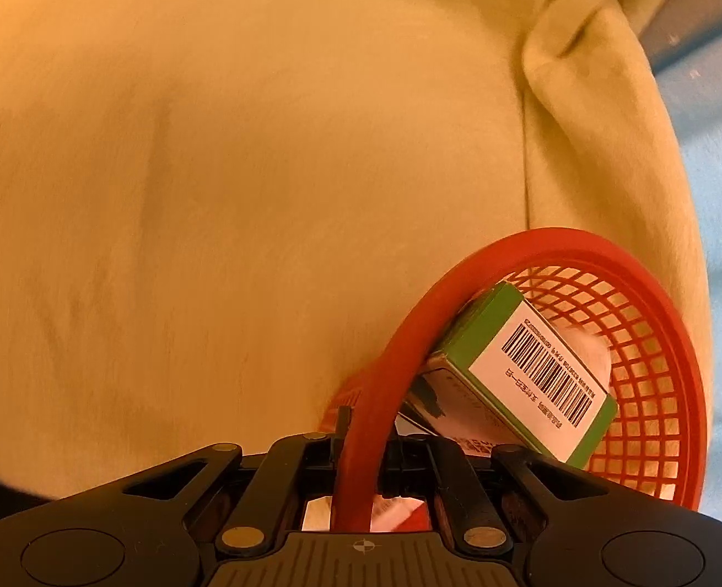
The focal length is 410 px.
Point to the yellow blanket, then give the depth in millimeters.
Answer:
(198, 186), 265 millimeters

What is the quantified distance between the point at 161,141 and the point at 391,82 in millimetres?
206

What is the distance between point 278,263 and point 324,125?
0.394 feet

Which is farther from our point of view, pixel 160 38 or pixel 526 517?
pixel 160 38

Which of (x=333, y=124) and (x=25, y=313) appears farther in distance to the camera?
(x=333, y=124)

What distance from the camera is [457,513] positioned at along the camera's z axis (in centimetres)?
6.1

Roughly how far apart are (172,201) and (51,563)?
25.6 centimetres

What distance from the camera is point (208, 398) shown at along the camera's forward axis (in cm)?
24.3

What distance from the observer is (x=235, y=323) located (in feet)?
0.846

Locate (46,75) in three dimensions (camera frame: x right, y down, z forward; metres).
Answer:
(-0.256, -0.188, 0.230)

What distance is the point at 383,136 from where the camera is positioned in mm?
325

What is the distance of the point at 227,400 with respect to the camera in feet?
0.810

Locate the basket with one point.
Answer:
(650,379)

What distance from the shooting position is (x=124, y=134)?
253 mm

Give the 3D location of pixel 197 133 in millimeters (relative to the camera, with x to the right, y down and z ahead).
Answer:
(-119, -120, 271)

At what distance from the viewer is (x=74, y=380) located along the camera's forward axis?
0.213 metres

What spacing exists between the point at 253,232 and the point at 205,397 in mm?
114

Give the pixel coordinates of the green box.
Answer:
[529,373]

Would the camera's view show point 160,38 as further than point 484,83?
No

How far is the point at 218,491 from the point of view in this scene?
7.0 cm
